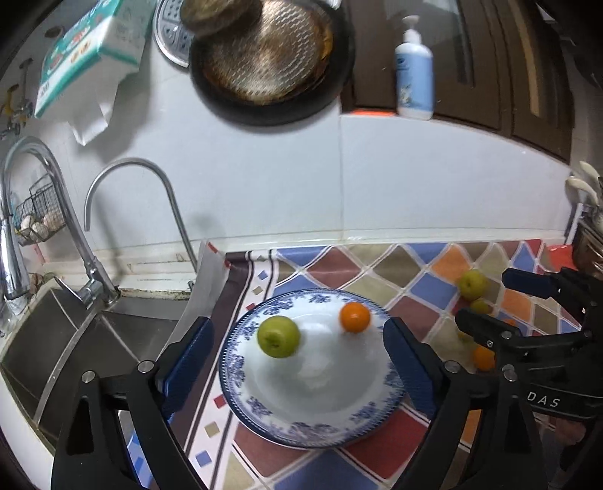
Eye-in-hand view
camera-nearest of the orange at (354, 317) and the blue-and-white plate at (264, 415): The blue-and-white plate.
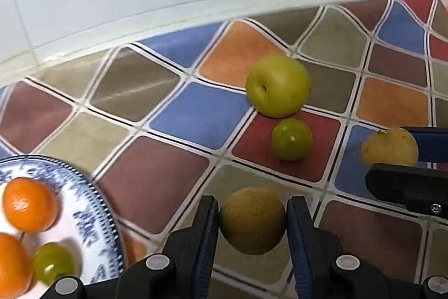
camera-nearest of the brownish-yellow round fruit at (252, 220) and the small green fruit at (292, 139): The brownish-yellow round fruit.
